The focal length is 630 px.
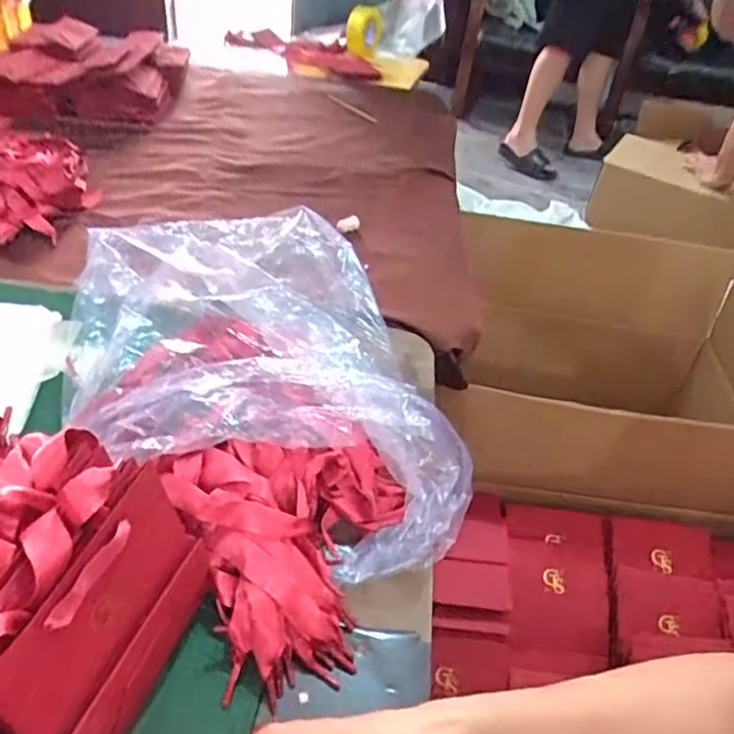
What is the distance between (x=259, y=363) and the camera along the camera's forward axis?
490mm

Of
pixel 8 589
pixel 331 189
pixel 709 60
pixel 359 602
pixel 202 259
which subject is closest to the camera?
pixel 8 589

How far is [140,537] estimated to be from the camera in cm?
36.9

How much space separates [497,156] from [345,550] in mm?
2145

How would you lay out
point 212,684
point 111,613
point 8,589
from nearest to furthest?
point 8,589 < point 111,613 < point 212,684

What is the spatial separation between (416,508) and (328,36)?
1.947 meters

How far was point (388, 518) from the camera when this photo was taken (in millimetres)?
490

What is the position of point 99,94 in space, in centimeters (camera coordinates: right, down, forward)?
(-47.3, -48.3, 111.1)

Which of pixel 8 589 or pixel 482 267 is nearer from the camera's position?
pixel 8 589

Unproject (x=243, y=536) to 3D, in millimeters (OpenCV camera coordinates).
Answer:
(-85, 117, 433)

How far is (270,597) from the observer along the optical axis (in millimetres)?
418

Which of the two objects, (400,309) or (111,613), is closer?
(111,613)

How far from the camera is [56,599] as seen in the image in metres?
0.315

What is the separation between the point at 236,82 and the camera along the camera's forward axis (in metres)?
1.375

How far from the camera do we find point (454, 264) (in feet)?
3.922

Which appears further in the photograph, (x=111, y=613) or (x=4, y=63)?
(x=4, y=63)

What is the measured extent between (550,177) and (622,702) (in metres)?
2.242

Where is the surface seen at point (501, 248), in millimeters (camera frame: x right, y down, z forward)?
(250, -219, 1164)

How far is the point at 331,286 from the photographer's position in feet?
2.189

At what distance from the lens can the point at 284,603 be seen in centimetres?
42.0

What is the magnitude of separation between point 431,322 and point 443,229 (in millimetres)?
256

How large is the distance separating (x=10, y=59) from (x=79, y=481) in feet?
3.968

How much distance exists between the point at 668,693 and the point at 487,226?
0.877m
